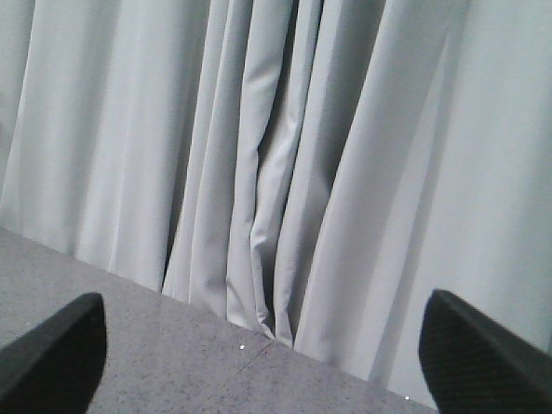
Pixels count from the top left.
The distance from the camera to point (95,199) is seventy-eight centimetres.
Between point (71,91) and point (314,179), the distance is forty-five centimetres.
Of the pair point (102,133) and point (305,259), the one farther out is point (102,133).
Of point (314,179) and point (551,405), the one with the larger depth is point (314,179).
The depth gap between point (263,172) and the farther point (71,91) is fifteen centimetres.
